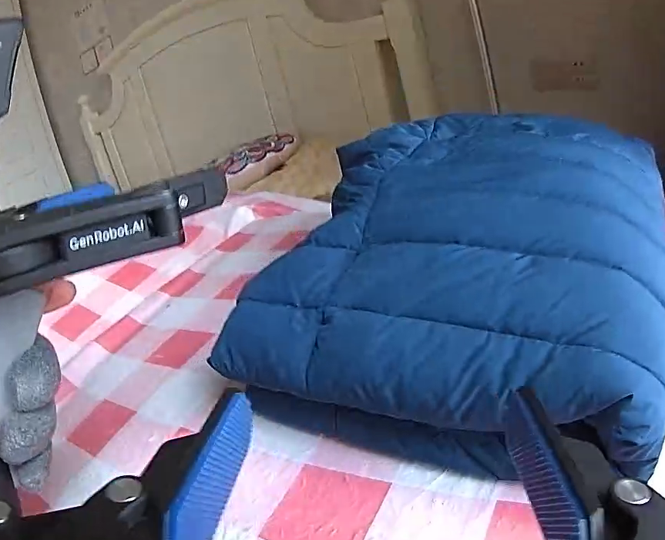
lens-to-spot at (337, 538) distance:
0.22 metres.
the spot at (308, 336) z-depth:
0.26 metres.
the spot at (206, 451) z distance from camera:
0.09 metres.
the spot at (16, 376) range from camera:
0.16 metres.
